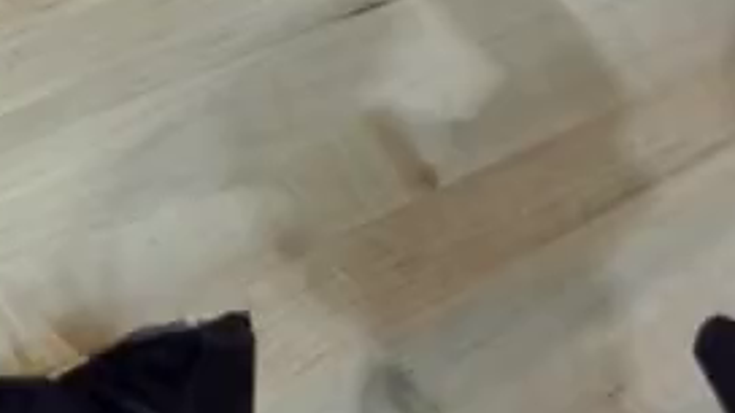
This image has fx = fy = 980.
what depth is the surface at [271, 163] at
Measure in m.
around 0.432 metres

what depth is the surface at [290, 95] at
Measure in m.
around 0.444 metres

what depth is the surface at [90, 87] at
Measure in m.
around 0.412 metres

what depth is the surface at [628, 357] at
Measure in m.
around 0.471 metres

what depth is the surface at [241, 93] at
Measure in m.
around 0.436 metres

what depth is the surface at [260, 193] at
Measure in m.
around 0.427 metres

